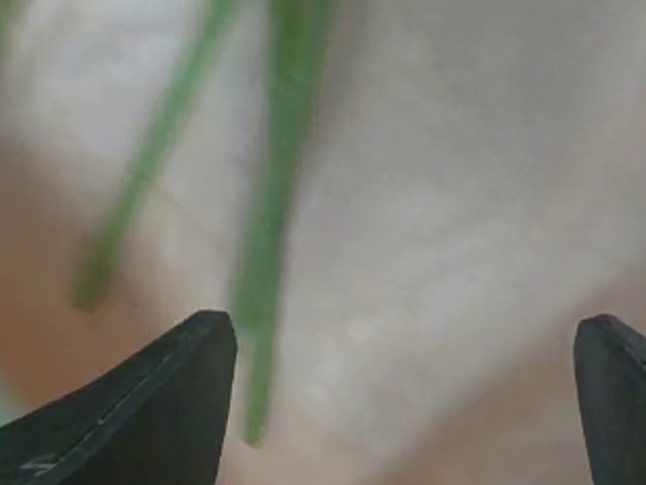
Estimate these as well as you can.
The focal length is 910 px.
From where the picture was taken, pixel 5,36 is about 19.0 centimetres away.
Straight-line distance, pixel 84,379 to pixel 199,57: 9.3 centimetres.
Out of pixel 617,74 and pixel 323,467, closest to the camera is pixel 617,74.
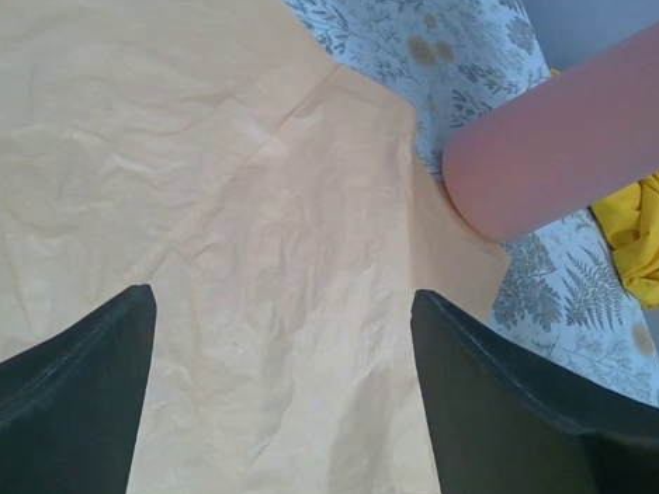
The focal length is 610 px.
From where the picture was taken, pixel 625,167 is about 48.7 centimetres away.
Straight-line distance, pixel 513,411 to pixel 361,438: 35.1 centimetres.
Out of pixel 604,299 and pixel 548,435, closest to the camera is pixel 548,435.
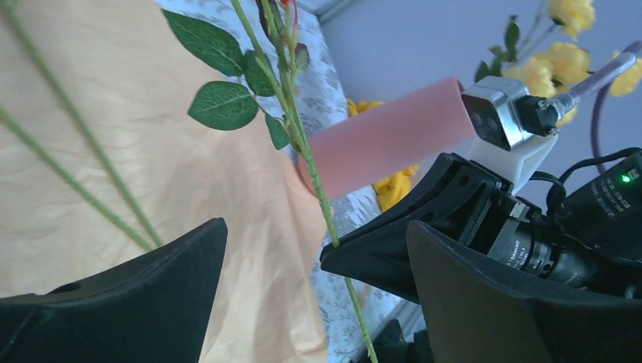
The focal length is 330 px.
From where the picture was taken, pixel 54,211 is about 26.8 centimetres away.
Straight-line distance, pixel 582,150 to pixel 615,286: 50.0 centimetres.
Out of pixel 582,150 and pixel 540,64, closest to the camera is pixel 540,64.
